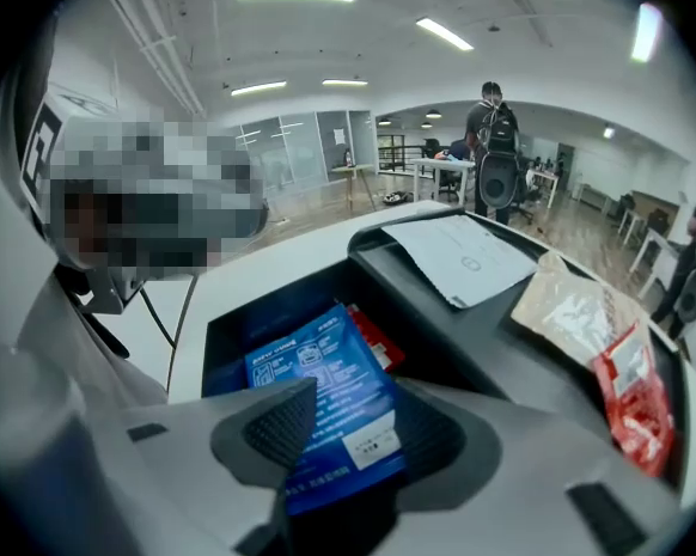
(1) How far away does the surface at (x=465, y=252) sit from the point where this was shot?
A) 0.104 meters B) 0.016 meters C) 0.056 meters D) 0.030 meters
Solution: A
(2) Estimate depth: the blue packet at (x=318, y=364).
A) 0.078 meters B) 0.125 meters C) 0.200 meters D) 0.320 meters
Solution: B
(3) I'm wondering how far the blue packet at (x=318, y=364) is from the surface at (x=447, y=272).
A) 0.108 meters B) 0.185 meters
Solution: A
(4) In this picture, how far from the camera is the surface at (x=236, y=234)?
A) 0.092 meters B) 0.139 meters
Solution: A
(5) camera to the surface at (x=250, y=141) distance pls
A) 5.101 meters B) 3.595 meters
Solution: B
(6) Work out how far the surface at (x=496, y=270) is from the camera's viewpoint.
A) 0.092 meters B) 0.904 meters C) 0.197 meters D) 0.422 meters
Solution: A
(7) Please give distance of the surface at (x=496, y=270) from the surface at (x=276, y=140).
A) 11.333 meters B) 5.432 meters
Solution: B
